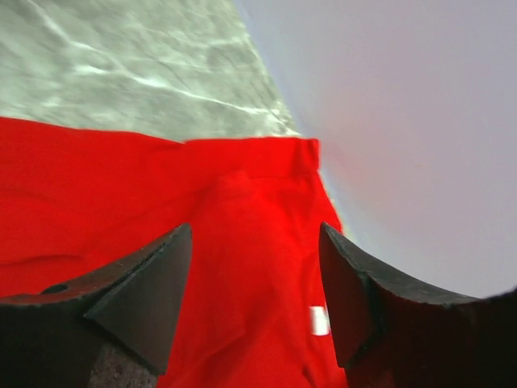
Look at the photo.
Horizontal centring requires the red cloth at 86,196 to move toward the right.
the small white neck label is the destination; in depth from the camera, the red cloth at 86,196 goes farther
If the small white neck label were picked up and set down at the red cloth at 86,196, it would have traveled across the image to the left.
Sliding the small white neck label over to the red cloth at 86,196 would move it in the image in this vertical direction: up.
